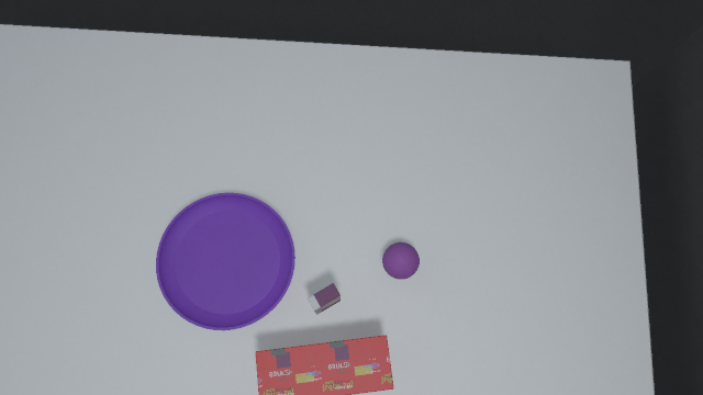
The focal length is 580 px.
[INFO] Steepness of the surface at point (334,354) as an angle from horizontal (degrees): 0 degrees
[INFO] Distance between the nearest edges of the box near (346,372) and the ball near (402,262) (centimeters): 6 cm
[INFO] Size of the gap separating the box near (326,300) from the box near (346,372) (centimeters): 3 cm
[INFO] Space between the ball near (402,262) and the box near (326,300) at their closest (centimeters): 6 cm
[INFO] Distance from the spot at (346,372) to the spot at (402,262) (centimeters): 13 cm
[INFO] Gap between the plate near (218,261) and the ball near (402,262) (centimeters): 9 cm
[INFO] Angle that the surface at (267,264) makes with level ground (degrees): 0 degrees
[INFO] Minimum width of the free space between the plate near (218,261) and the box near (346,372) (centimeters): 3 cm
